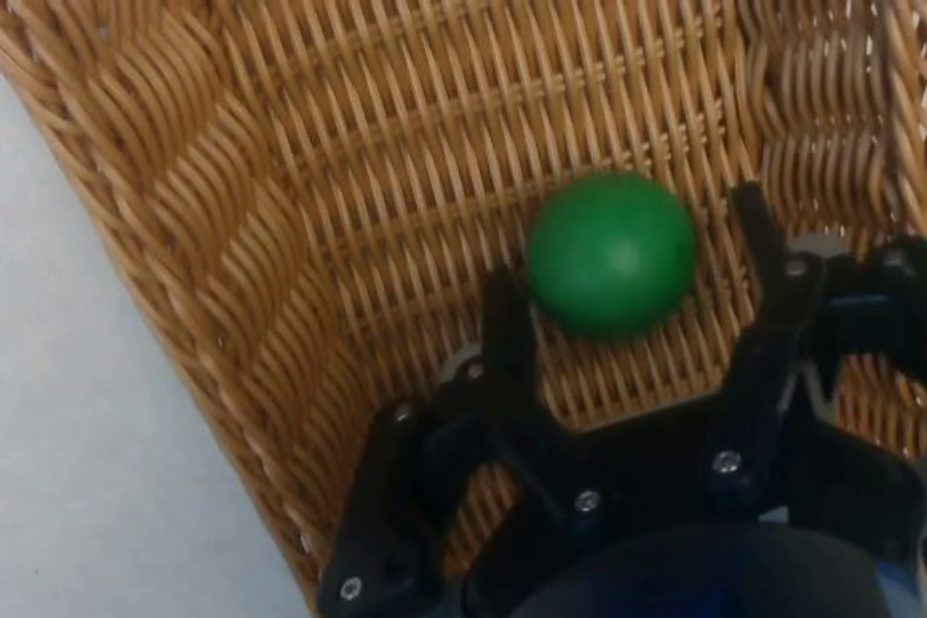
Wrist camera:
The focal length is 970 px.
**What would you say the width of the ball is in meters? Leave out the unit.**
0.044

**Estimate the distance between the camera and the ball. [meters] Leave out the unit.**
0.240

